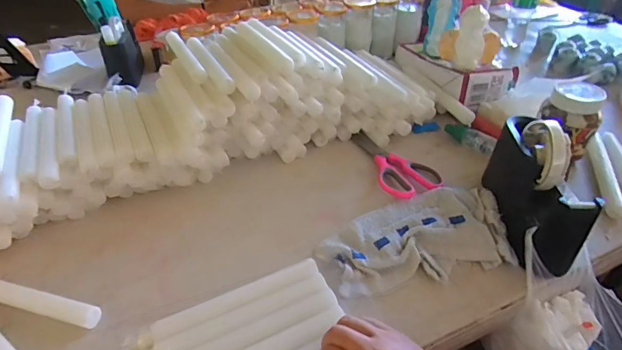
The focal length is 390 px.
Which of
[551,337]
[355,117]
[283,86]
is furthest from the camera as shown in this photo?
[355,117]

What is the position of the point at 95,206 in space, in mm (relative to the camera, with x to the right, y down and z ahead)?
(-311, 46, 552)

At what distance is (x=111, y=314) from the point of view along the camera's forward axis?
0.41 m

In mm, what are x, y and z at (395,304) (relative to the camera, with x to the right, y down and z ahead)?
(94, 143, 430)

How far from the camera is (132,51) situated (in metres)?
0.90

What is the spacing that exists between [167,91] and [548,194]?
52.3 cm

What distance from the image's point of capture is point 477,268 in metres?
0.46

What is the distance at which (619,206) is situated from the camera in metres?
0.52

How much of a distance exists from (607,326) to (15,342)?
2.141 feet

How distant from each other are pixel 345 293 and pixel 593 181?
16.64 inches

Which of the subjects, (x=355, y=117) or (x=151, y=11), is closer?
(x=355, y=117)

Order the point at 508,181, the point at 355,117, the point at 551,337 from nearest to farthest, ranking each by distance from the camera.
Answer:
the point at 551,337
the point at 508,181
the point at 355,117

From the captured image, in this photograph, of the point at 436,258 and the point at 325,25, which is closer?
the point at 436,258

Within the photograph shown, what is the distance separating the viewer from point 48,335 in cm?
39.4

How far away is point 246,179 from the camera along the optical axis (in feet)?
2.03

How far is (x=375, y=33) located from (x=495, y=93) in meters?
0.33

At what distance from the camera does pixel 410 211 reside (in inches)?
20.66

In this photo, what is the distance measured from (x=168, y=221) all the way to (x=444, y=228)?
365 mm

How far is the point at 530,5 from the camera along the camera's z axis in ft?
3.14

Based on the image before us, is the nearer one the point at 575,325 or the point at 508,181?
the point at 575,325

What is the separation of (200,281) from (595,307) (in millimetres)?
468

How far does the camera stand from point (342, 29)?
893 millimetres

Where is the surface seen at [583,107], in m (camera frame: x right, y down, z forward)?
(0.392, -0.096, 0.572)
